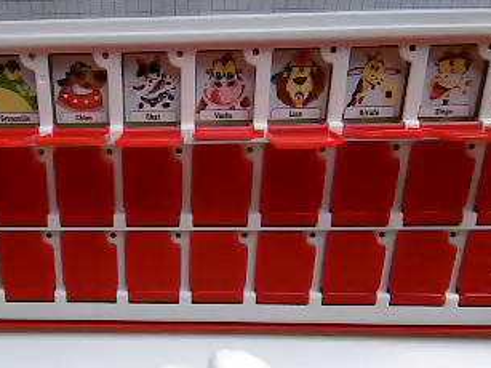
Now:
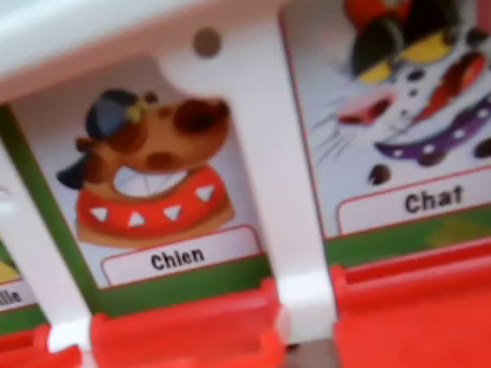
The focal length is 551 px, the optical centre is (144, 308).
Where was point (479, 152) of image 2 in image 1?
[163, 105]
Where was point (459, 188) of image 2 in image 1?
[159, 115]
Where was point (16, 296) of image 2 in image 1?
[28, 118]
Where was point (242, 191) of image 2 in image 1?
[106, 100]
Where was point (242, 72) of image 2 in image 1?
[111, 66]
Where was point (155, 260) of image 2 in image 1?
[77, 116]
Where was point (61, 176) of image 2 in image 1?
[58, 81]
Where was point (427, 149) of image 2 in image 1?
[152, 101]
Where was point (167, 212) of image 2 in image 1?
[84, 101]
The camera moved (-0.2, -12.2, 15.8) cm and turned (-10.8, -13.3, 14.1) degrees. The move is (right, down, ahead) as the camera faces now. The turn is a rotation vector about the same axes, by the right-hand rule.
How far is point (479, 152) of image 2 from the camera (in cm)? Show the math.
Same point in image 1: (163, 105)
Lens distortion: small
With the camera's turn undone = (163, 105) rotated by (10.8, 13.3, -14.1) degrees = (230, -45)
Shift in x = 230 − 479 = -249 px
Pixels from centre = 230 − 144 = 86 px
Depth = (focal length × move right − pixels from centre × move ahead) / shift = (551 × (-0.2) − 86 × 15.8) / (-249) = (-110.2 − 1358.8) / (-249) = -1469 / (-249) = 5.9 cm
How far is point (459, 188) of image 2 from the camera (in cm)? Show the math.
Same point in image 1: (159, 115)
Lens distortion: small
With the camera's turn undone = (159, 115) rotated by (10.8, 13.3, -14.1) degrees = (229, -32)
Shift in x = 229 − 459 = -230 px
Pixels from centre = 229 − 144 = 85 px
Depth = (focal length × move right − pixels from centre × move ahead) / shift = (551 × (-0.2) − 85 × 15.8) / (-230) = (-110.2 − 1343) / (-230) = -1453.2 / (-230) = 6.3 cm
